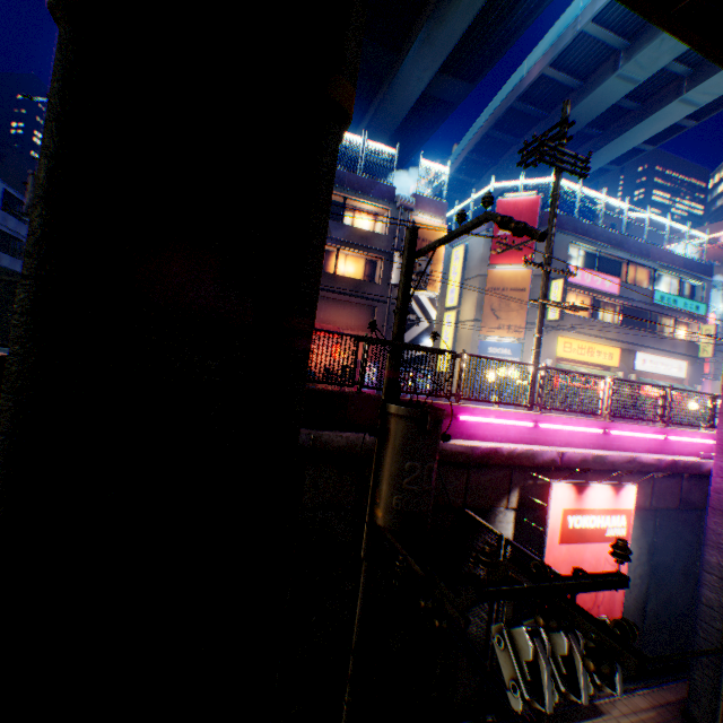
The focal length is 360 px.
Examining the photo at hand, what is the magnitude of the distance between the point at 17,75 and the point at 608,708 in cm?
10746

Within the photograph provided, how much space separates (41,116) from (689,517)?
102575mm

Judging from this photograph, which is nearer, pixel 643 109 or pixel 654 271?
pixel 654 271

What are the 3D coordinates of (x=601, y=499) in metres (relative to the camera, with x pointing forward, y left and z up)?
(8.43, -5.60, -3.23)

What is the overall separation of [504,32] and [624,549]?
112 feet

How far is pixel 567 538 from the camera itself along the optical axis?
812 centimetres

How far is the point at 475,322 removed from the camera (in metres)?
23.9

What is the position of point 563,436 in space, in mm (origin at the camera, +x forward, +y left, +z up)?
(9312, -5195, -1935)

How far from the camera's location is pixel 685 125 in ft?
96.0

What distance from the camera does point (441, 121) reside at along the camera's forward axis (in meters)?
34.2

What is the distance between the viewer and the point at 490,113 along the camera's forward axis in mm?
32531

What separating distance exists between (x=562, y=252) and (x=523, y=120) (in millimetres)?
16478

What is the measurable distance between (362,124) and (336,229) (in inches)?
858

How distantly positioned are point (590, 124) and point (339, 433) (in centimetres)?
3752

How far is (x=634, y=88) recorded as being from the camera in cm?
2647

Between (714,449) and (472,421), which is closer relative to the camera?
(472,421)

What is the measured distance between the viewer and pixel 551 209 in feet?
34.1

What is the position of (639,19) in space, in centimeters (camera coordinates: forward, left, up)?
(2177, -1677, 2058)

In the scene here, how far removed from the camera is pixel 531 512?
863 centimetres

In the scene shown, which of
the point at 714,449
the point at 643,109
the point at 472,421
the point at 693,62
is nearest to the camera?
the point at 472,421

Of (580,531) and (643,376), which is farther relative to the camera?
(643,376)

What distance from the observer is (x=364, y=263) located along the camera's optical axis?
22484 millimetres

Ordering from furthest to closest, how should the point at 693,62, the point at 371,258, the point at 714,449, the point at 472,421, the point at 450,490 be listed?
the point at 693,62, the point at 371,258, the point at 714,449, the point at 472,421, the point at 450,490
